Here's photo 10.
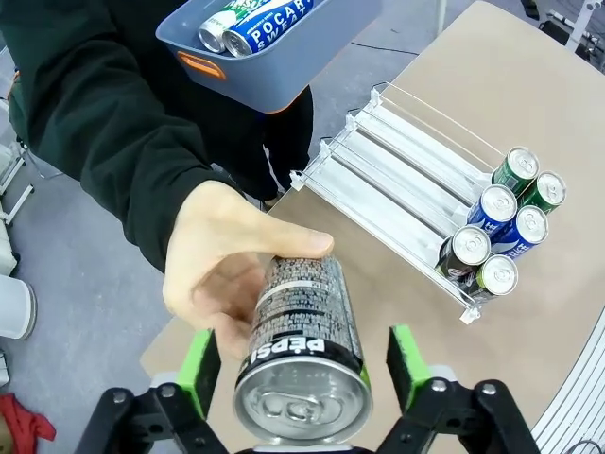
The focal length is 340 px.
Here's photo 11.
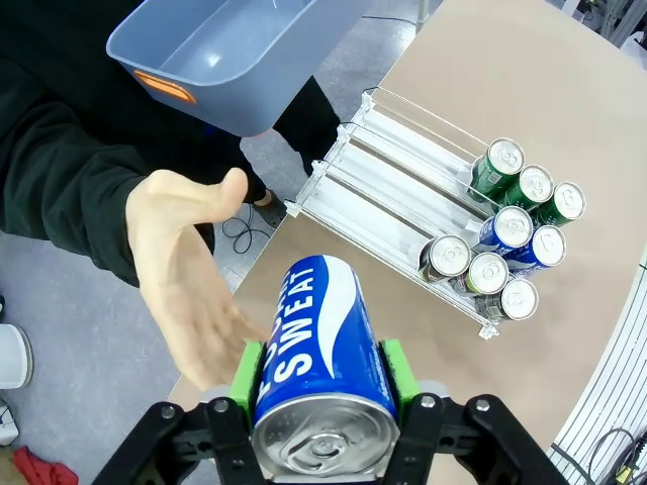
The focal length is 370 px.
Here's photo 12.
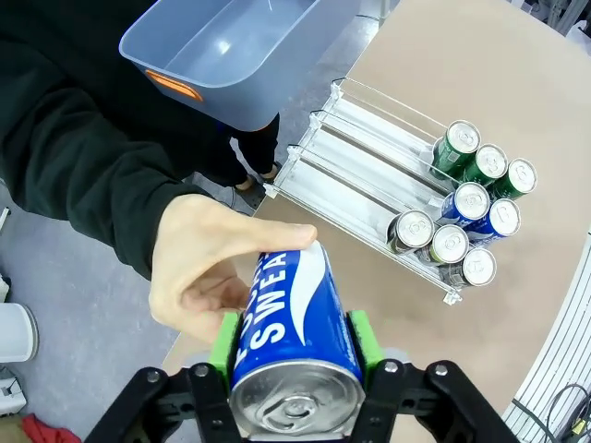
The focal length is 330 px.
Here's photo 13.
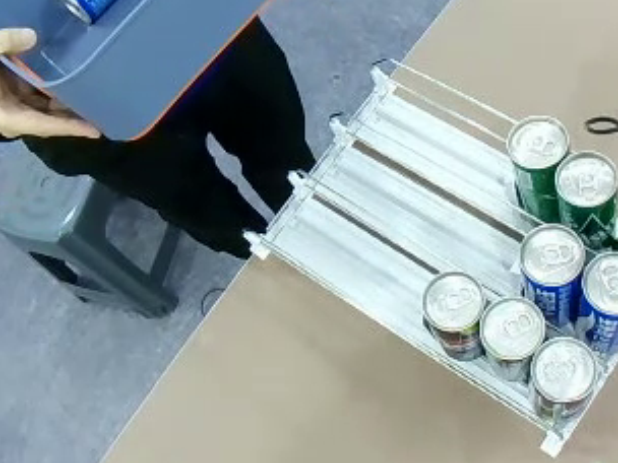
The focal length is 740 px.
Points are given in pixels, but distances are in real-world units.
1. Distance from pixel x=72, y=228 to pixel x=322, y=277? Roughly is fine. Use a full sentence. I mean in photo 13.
Taking depth into account, pixel x=322, y=277 and pixel x=72, y=228 are 90 centimeters apart.
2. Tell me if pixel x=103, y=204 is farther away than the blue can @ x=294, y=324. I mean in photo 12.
yes
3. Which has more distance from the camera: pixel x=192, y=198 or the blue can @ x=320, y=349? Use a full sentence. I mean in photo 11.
Of the two, the blue can @ x=320, y=349 and pixel x=192, y=198, the farther is pixel x=192, y=198.
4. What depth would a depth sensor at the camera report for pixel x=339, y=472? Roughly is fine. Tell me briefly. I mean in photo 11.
In camera coordinates, pixel x=339, y=472 has a depth of 11 centimeters.
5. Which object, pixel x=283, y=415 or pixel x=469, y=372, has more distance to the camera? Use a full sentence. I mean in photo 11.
Between pixel x=469, y=372 and pixel x=283, y=415, the one that lies farther from the camera is pixel x=469, y=372.
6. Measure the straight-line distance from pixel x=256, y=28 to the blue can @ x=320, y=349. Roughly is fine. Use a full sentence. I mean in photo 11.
distance from pixel x=256, y=28 to the blue can @ x=320, y=349 is roughly 45 centimeters
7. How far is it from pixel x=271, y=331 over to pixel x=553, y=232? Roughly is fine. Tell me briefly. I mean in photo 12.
Pixel x=271, y=331 and pixel x=553, y=232 are 63 centimeters apart.
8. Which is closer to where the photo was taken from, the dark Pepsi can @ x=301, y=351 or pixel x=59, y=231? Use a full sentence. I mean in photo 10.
Checking the dark Pepsi can @ x=301, y=351 against pixel x=59, y=231, the one with less depth is the dark Pepsi can @ x=301, y=351.
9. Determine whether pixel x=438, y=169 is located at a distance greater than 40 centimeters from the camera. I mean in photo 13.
yes
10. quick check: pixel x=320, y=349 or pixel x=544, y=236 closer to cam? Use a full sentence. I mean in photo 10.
Comparing pixel x=320, y=349 and pixel x=544, y=236, the smaller distance from the camera belongs to pixel x=320, y=349.
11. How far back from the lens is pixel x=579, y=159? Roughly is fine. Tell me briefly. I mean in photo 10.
The distance from the camera to pixel x=579, y=159 is 52 centimeters.
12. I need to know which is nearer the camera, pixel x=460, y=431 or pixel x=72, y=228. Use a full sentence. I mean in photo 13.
Comparing pixel x=460, y=431 and pixel x=72, y=228, the smaller distance from the camera belongs to pixel x=460, y=431.
